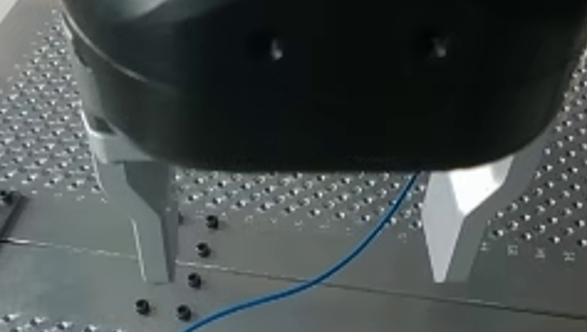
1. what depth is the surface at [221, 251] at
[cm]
Around 56.4cm
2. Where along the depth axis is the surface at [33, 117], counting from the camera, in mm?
Around 680mm
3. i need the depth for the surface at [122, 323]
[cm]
Around 51.2cm
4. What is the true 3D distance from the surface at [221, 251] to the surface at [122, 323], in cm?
Around 9.4cm
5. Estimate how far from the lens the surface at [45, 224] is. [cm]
Around 58.1cm
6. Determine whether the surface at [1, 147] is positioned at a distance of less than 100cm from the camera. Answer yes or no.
Yes
